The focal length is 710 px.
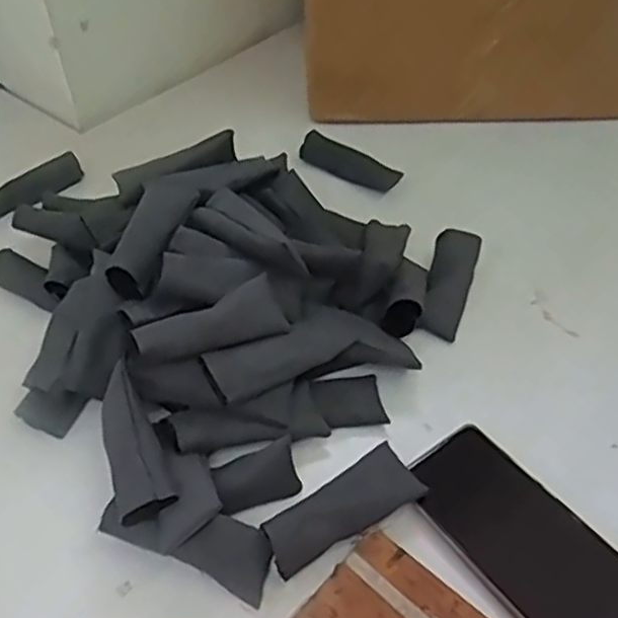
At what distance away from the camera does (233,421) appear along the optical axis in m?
0.46

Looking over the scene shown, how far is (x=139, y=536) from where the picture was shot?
42.2 centimetres

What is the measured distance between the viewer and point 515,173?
695mm

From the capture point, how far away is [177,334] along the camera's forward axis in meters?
0.44

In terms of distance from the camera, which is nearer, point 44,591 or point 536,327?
point 44,591

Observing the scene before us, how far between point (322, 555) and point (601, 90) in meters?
0.59

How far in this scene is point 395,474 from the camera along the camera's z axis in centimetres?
46.0

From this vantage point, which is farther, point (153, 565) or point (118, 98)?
point (118, 98)

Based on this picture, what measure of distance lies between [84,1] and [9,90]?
0.623ft

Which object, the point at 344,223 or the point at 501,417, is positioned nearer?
the point at 501,417

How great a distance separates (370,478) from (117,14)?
1.844ft

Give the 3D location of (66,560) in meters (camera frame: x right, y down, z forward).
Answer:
(-0.151, 0.157, 0.437)

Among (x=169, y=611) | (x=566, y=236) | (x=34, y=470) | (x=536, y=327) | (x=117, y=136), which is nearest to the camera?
(x=169, y=611)

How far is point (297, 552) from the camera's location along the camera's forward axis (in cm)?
42.0

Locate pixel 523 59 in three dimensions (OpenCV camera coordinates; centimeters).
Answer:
(22.1, -25.8, 73.3)

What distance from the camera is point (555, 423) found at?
50.8 cm

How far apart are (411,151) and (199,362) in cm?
35.2

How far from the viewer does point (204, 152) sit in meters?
0.60

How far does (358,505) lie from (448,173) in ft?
1.17

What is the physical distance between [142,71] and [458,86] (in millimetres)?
354

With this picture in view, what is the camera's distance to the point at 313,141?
0.73m

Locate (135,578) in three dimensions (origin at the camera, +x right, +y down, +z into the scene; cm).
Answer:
(-10.6, 16.4, 42.9)

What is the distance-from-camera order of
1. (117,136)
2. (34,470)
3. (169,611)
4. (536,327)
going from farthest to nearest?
(117,136)
(536,327)
(34,470)
(169,611)
